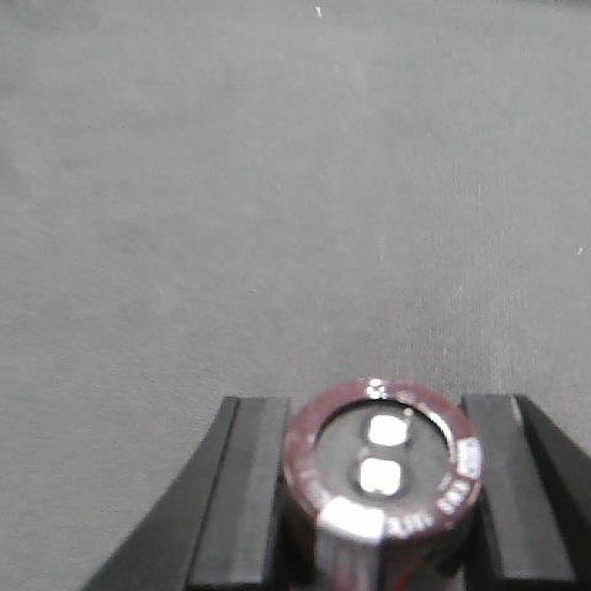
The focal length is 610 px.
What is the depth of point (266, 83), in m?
0.585
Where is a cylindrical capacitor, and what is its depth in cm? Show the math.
Location: (381, 462)
Edge pixels: (286, 484), (479, 484)
Size in the image = 479 - 286 = 193 px
Real size ≈ 2.8 cm
Depth = focal length × real size / size in the image = 610 × 2.8 / 193 = 8.8 cm
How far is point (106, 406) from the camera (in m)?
0.354
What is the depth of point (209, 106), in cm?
55.3
